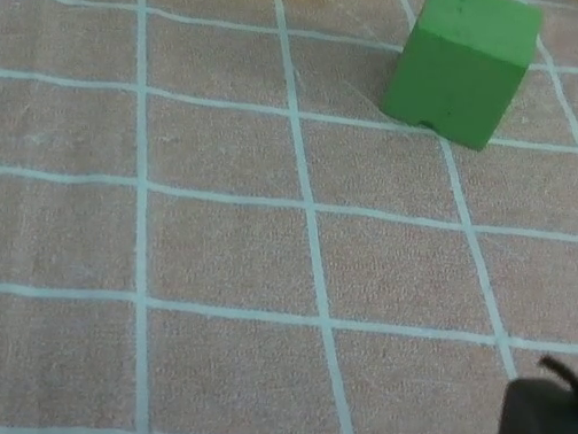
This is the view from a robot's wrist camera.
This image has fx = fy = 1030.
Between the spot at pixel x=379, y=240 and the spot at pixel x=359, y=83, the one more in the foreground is the spot at pixel x=379, y=240.
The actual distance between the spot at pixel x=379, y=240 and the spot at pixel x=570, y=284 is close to 2 inches.
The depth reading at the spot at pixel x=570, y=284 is 12 inches.
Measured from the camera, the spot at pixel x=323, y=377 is 10 inches away.
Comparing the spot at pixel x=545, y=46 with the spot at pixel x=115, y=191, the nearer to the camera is the spot at pixel x=115, y=191.
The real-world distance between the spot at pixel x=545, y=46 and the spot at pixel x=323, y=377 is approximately 7 inches.
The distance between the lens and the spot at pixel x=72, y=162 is 11 inches.
